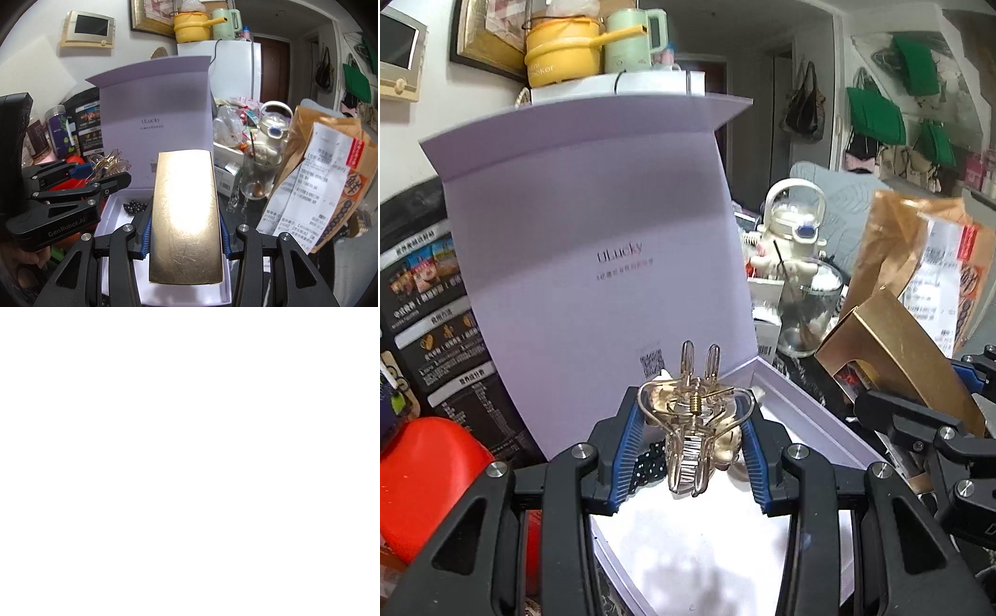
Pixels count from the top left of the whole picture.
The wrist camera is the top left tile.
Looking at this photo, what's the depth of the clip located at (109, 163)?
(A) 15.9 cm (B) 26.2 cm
(A)
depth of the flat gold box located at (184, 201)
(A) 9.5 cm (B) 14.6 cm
(A)
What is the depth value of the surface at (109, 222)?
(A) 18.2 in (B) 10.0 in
(B)
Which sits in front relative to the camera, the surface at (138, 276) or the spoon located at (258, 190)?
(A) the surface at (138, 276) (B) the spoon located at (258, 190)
(A)
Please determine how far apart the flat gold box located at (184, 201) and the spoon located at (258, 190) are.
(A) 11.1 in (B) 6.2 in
(A)
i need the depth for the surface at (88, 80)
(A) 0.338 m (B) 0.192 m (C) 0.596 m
(B)
